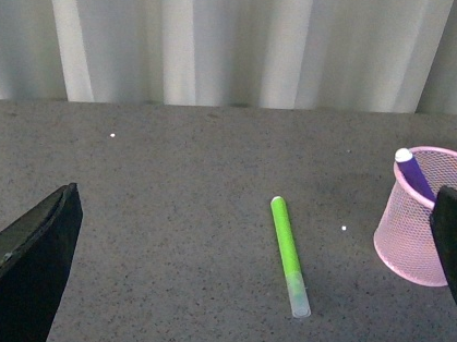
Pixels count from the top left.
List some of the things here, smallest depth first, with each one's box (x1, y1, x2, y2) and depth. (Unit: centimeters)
purple marker: [395, 148, 436, 203]; 36.9 cm
green marker: [270, 196, 311, 318]; 39.9 cm

